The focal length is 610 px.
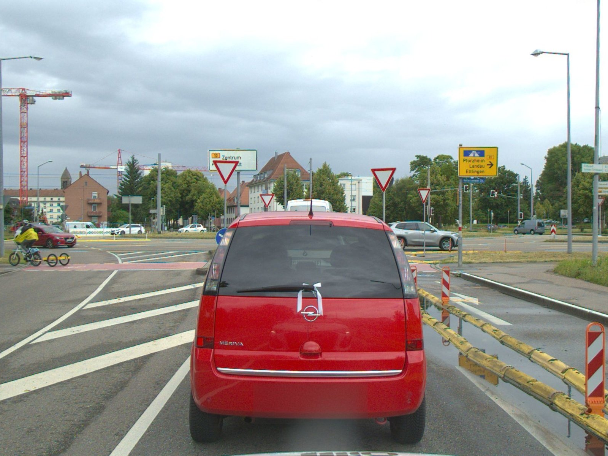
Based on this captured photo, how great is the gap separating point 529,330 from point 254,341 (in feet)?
22.5

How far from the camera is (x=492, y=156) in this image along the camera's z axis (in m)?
23.2

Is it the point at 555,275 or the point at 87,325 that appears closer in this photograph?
the point at 87,325

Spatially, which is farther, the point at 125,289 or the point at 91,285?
the point at 91,285

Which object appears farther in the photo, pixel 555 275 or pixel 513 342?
pixel 555 275

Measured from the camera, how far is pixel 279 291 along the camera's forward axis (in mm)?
3949

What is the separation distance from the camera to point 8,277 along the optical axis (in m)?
20.5

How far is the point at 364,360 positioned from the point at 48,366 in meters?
4.49

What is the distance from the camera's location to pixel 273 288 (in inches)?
154

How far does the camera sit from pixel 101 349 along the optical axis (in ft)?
25.5

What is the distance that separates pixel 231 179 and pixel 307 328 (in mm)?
15154

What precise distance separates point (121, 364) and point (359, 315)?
12.9 ft

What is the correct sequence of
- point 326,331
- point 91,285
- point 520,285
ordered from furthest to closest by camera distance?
point 91,285
point 520,285
point 326,331

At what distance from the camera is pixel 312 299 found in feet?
12.7

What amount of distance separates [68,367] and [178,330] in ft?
7.45

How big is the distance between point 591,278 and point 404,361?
45.1 ft

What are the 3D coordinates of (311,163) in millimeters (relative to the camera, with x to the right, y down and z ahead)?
(884, -7422, 74068)

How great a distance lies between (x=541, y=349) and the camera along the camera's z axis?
742 cm

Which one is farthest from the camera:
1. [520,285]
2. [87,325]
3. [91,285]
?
[91,285]

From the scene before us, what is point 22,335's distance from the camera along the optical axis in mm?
9176

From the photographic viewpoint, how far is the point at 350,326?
3.91 meters

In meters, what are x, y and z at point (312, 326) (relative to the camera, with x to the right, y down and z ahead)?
(0.05, 0.60, 3.89)

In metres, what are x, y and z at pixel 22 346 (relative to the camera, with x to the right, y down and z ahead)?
(-3.74, 1.50, 8.24)
